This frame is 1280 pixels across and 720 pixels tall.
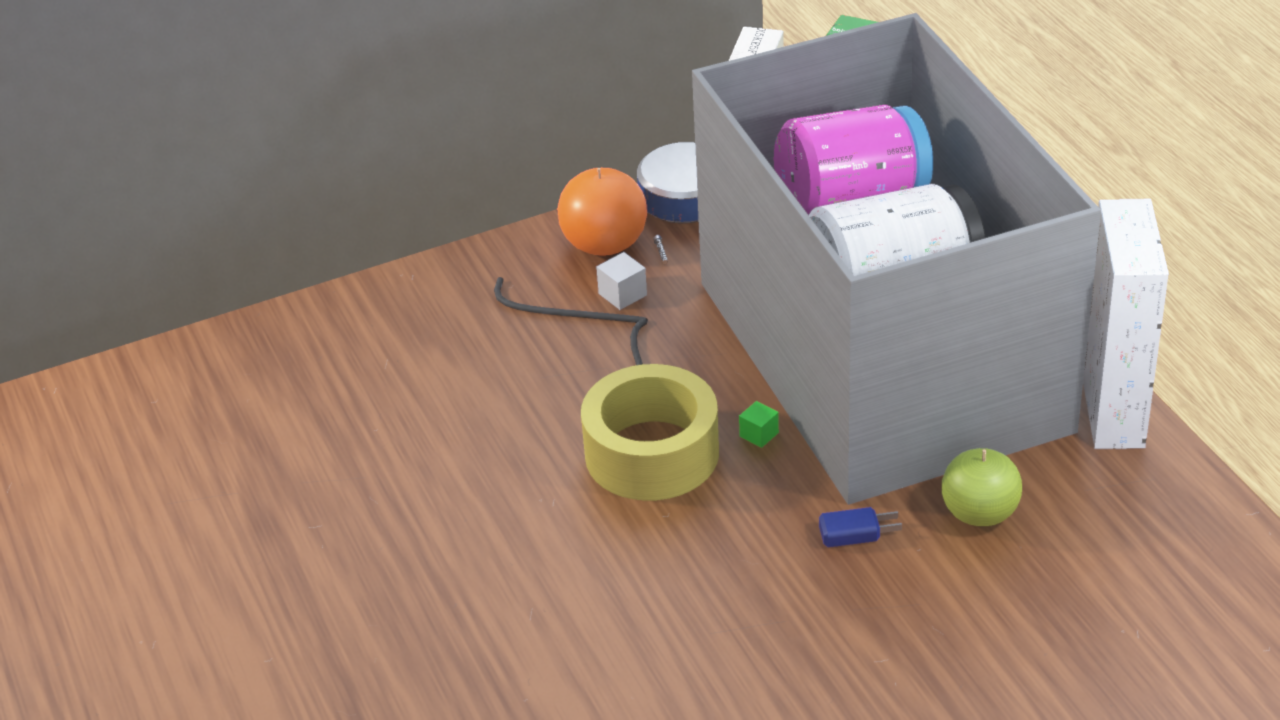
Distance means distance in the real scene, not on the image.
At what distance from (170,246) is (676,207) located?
1.752ft

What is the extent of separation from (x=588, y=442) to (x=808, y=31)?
6.091ft

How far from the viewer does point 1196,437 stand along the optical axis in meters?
1.712

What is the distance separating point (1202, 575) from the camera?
1600 millimetres

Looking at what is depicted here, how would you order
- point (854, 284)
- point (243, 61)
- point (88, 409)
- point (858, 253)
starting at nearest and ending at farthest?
1. point (854, 284)
2. point (858, 253)
3. point (88, 409)
4. point (243, 61)

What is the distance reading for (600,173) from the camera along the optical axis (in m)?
1.891

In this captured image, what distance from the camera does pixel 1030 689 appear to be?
1527 mm

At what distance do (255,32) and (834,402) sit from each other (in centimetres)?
73.2

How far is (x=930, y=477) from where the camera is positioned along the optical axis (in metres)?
1.691

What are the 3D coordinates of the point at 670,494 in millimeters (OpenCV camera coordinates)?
(24, 105, 1689)

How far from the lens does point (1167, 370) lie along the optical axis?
9.103 ft

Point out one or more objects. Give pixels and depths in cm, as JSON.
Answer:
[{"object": "jar", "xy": [853, 155], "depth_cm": 170.7}]

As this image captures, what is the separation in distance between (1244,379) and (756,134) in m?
1.178

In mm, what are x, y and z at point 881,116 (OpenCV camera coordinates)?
(192, -194, 1730)

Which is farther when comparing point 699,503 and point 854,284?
point 699,503

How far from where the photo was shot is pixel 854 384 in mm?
1597

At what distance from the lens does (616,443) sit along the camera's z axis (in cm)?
167.2

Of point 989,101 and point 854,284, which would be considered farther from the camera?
point 989,101
